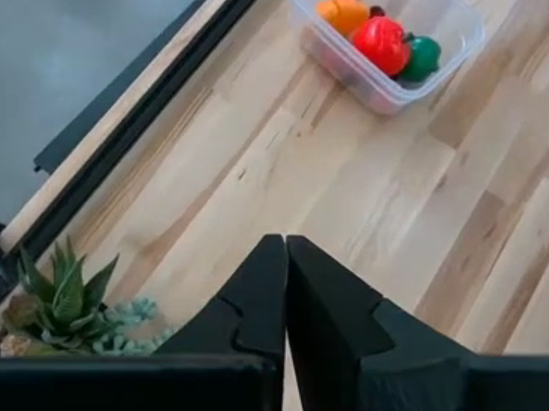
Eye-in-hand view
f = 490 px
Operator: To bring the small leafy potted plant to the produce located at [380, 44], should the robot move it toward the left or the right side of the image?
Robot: right
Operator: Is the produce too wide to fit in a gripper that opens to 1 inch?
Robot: Yes
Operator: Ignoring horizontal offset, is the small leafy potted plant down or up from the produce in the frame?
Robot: down
